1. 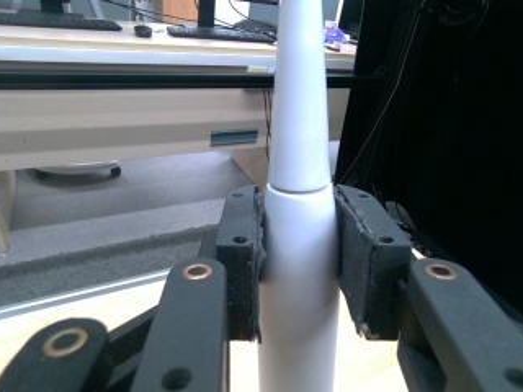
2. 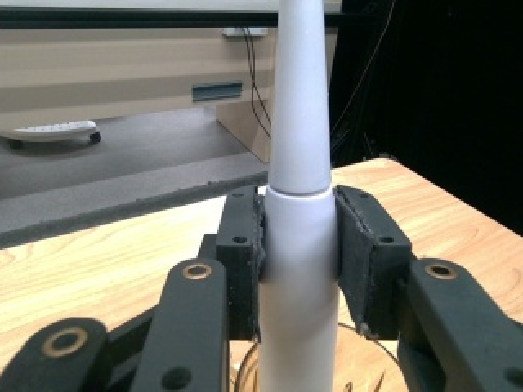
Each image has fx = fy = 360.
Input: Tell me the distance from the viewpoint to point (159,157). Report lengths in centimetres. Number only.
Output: 160.7
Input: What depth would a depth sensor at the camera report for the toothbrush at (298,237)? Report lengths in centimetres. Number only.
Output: 9.2
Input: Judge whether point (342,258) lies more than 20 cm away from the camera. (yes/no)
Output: no
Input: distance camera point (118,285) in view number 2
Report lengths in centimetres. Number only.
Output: 30.5
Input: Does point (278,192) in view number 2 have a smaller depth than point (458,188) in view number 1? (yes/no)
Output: yes
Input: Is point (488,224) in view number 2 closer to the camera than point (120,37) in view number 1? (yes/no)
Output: yes
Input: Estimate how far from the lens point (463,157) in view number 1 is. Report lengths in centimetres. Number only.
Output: 117.7
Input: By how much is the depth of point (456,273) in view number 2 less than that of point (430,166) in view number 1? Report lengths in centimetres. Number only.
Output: 123.3
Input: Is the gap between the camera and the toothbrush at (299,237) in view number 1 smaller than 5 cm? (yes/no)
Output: no
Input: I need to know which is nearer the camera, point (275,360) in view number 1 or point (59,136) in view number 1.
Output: point (275,360) in view number 1
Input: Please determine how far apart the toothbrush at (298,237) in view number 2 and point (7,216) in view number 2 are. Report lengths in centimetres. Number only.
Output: 141.3
